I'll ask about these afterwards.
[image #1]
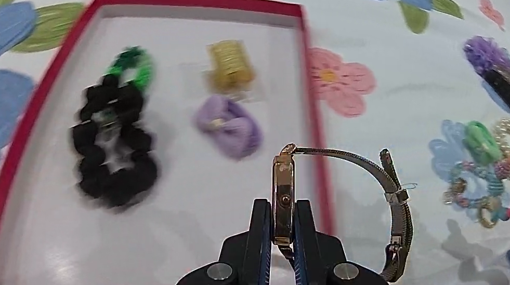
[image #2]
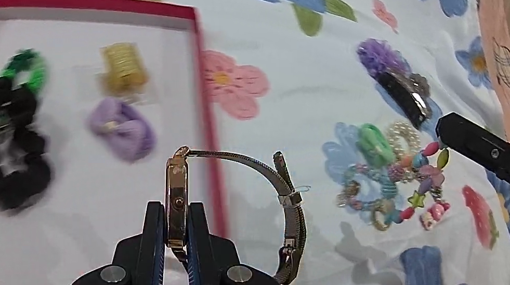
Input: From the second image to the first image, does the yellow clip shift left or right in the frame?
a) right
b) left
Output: a
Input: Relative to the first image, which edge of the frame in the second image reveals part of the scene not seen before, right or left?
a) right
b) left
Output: a
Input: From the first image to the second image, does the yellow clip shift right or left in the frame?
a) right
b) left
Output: b
